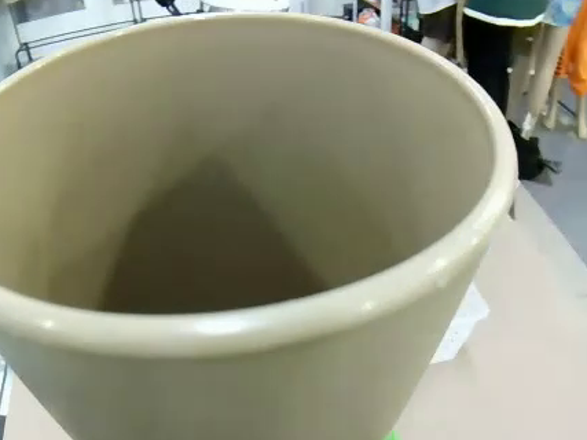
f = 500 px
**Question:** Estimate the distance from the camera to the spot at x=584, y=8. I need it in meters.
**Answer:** Depth: 2.09 m.

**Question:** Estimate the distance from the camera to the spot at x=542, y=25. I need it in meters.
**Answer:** Depth: 1.86 m.

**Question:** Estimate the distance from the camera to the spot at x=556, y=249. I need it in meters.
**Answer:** Depth: 1.81 m.

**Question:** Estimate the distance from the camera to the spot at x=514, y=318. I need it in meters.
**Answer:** Depth: 0.48 m.

